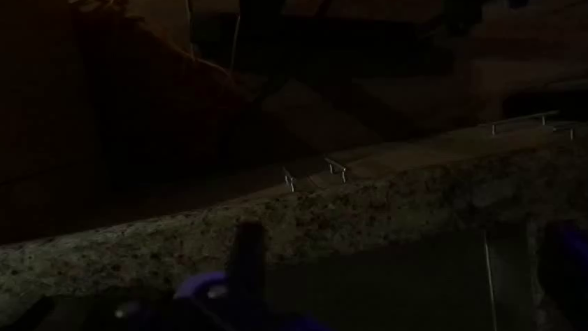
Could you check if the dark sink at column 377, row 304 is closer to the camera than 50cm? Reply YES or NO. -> NO
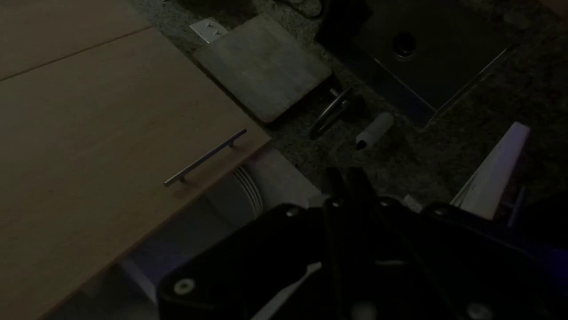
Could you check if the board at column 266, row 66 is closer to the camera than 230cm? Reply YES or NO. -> YES
